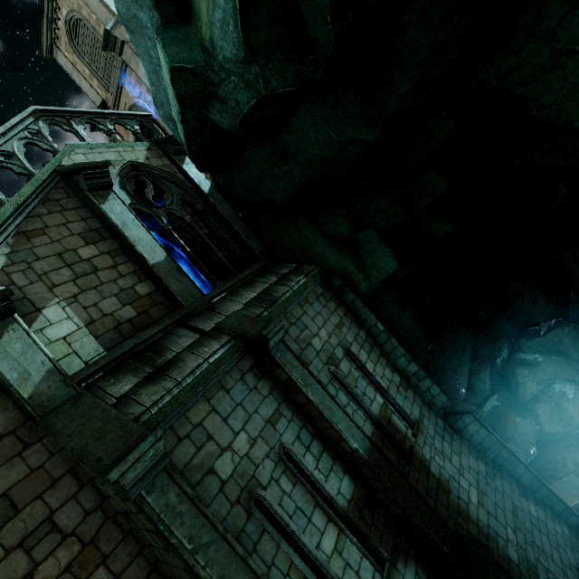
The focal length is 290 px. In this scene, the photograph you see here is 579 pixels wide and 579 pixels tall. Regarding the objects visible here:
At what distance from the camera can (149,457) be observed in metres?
3.65

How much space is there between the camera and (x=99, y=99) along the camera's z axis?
1638 cm

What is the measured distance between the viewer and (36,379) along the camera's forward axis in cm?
452

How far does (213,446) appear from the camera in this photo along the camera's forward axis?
4.94 meters

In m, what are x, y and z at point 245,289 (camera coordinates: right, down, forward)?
(-1.18, 0.01, 7.77)

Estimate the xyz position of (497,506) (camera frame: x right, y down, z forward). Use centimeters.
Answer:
(583, 608, 812)

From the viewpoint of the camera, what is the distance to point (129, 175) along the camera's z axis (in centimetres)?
824

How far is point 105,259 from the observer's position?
260 inches

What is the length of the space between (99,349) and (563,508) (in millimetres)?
14090

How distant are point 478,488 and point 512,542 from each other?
1.31 meters

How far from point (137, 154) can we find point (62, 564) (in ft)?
30.3

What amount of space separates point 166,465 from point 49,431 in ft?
5.85

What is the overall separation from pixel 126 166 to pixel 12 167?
250 centimetres

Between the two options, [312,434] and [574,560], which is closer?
[312,434]

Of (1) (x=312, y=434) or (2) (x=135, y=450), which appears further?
(1) (x=312, y=434)

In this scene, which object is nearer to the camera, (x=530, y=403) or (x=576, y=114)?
(x=576, y=114)

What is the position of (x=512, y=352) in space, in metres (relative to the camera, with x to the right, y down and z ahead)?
(11.77, 3.32, 15.28)

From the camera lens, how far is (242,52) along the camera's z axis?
173 inches

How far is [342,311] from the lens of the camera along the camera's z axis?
9109mm

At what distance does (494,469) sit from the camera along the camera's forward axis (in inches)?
353

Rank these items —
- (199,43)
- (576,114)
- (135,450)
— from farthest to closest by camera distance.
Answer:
(576,114), (199,43), (135,450)

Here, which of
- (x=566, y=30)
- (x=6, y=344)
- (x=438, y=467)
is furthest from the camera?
(x=438, y=467)

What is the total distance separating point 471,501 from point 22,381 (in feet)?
34.4
